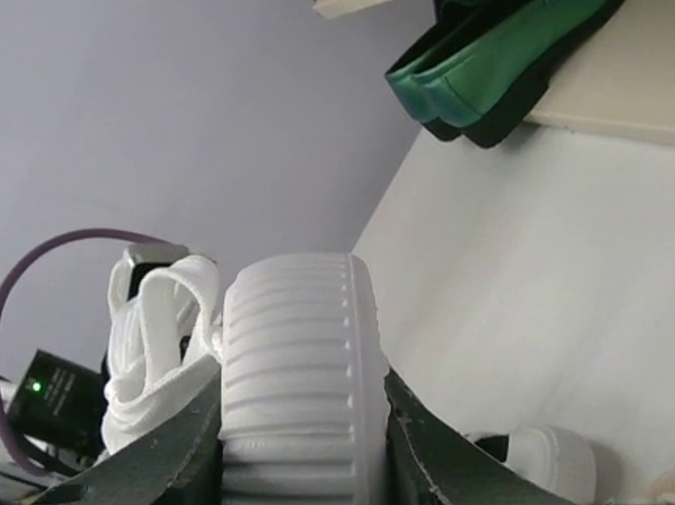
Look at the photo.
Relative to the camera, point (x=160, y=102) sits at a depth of 849 millimeters.
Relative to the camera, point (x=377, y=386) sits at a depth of 105 millimeters.
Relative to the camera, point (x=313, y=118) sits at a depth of 909 millimeters.
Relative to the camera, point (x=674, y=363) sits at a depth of 385 millimeters.
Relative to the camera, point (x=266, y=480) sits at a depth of 77 millimeters.
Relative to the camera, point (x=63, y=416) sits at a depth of 396 millimeters.
